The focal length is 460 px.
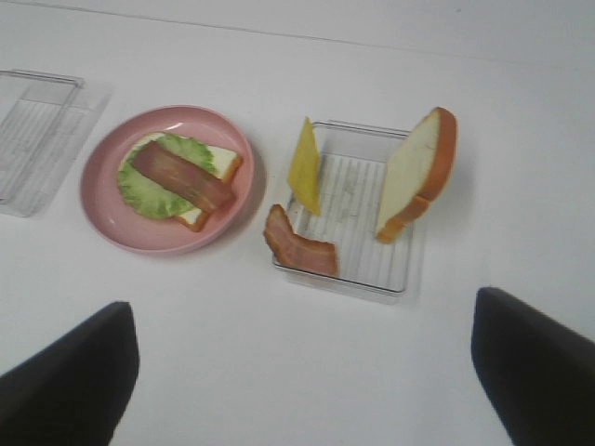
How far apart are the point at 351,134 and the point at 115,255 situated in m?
0.306

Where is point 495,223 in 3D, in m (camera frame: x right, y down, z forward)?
(0.217, 0.019, 0.513)

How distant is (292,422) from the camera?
1.417 ft

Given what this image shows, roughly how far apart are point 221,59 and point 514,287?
1.587ft

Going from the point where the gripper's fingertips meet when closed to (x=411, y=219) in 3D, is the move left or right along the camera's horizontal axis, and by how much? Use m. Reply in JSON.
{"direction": "right", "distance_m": 0.112}

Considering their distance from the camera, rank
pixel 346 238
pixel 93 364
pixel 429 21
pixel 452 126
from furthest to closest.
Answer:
pixel 429 21, pixel 346 238, pixel 452 126, pixel 93 364

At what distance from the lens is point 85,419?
9.3cm

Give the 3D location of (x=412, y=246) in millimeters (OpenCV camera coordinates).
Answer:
(126, 45, 506)

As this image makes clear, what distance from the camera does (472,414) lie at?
0.422 meters

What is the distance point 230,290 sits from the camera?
1.639 feet

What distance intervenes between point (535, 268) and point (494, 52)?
0.314m

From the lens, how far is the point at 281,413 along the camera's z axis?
43.6cm

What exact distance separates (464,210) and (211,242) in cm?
28.8

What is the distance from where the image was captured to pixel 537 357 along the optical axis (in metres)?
0.092

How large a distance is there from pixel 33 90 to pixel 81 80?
76 millimetres

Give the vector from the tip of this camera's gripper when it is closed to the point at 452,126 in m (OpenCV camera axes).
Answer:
(0.139, -0.102, 0.297)

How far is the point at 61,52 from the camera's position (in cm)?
70.7

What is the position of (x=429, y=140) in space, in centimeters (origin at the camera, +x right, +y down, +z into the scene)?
(12.3, -6.0, 43.2)

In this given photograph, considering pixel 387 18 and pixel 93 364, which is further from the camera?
pixel 387 18

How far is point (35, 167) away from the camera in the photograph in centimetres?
60.3

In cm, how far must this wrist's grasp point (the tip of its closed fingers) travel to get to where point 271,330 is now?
36.8

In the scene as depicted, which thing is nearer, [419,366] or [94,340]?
[94,340]

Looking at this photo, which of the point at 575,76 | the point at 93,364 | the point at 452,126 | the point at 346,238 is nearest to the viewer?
the point at 93,364

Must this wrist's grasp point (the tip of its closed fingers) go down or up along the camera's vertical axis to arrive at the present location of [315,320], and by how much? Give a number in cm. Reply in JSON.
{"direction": "down", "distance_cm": 8.6}

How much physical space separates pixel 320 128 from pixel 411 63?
0.551 feet

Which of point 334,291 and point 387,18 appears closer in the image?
point 334,291

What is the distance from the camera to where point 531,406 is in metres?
0.095
